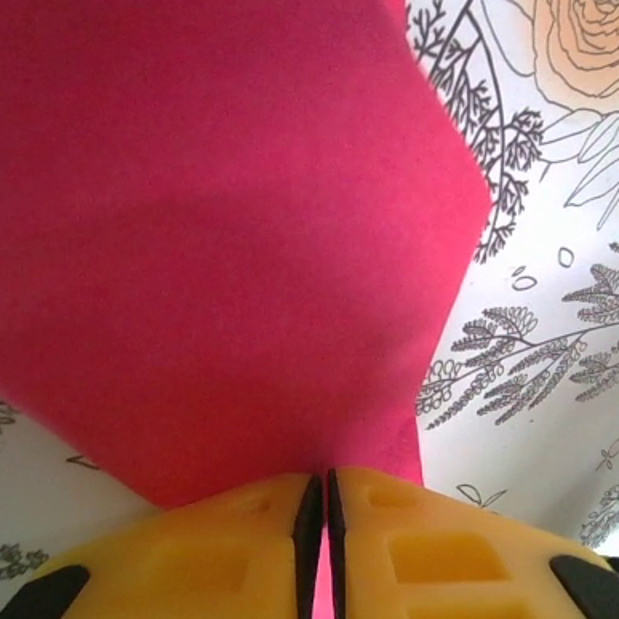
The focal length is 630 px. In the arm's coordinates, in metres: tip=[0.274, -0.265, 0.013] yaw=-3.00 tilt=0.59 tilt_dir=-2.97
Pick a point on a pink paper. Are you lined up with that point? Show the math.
Pink paper: pixel (120, 136)
Spot straight below the gripper: (317, 492)
Error right in the image: about -0.022 m
Error up in the image: about 0.058 m
Image right, in the arm's axes = (cos(yaw), sin(yaw)) = (cos(-3.00), sin(-3.00)) = (-0.990, -0.141)
Image up, in the arm's axes = (-sin(yaw), cos(yaw)) = (0.141, -0.990)
Move = error right * image right + error up * image up = -0.022 * (-0.990, -0.141) + 0.058 * (0.141, -0.990) = (0.030, -0.054) m
Goal = tip + move = (0.274, -0.265) + (0.030, -0.054) = (0.304, -0.319) m
Length of the move = sqrt(0.030^2 + (-0.054)^2) = 0.062 m
Lined up (within 0.02 m)? 0.062 >= 0.02, so no
